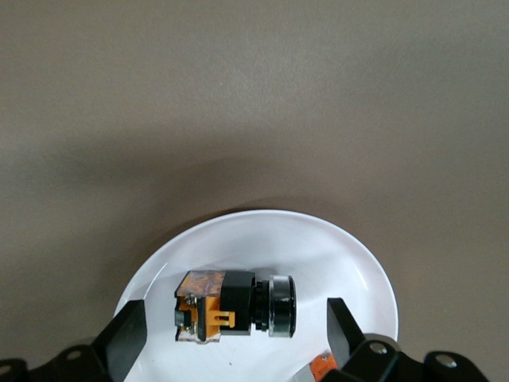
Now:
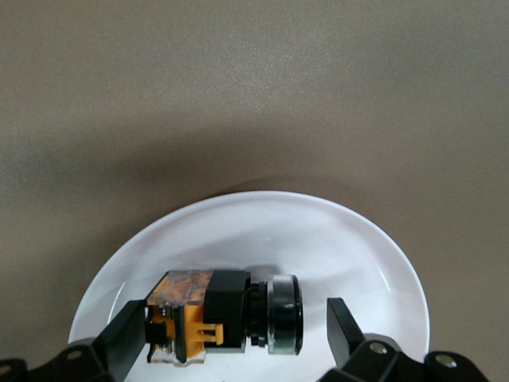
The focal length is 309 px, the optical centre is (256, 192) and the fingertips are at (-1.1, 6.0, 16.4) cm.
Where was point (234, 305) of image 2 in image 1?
[243, 297]
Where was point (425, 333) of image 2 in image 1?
[394, 326]
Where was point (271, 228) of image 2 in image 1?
[272, 239]
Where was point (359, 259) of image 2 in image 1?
[341, 264]
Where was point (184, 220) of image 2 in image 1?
[202, 232]
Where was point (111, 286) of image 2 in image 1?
[144, 282]
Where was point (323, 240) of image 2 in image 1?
[313, 248]
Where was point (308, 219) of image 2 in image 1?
[301, 231]
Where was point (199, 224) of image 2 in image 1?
[214, 234]
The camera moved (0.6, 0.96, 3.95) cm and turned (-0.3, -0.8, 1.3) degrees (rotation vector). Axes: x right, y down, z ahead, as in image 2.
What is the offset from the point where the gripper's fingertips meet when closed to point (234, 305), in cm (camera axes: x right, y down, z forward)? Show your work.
Match in image 1: (243, 297)
Lens distortion: small
Corrected for the turn = (243, 297) rotated by (0.3, 0.8, -1.3) degrees = (250, 295)
Shift in x = 250 − 234 = 16 px
Pixels from centre = 250 − 256 = -6 px
Depth = (focal length × move right − pixels from centre × move ahead) / shift = (309 × 0.6 − (-6) × 3.95) / 16 = (185.4 − (-23.7)) / 16 = 209.1 / 16 = 13.1 cm
Right of the camera = (x − centre x) × depth / focal length = (234 − 256) × 13.1 / 309 = -0.9 cm
Down from the camera = (y − centre y) × depth / focal length = (305 − 192) × 13.1 / 309 = 4.8 cm
Offset = (right, down, depth) − fingertips = (-0.9, 4.8, 13.1) − (-1.1, 6.0, 16.4) = (0.2, -1.2, -3.3) cm
Between the fingers? maybe
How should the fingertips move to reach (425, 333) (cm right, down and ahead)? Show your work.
Match in image 1: (394, 326)
Lens distortion: small
Corrected for the turn = (394, 326) rotated by (0.3, 0.8, -1.3) degrees = (402, 322)
Shift in x = 402 − 425 = -23 px
Pixels from centre = 402 − 256 = 146 px
Depth = (focal length × move right − pixels from centre × move ahead) / shift = (309 × 0.6 − 146 × 3.95) / (-23) = (185.4 − 576.7) / (-23) = -391.3 / (-23) = 17.0 cm
Right of the camera ≈ 9.4 cm
Down from the camera ≈ 7.9 cm
Offset = (right, down, depth) − fingertips = (9.4, 7.9, 17.0) − (-1.1, 6.0, 16.4) = (10.5, 1.9, 0.6) cm
Between the fingers? no
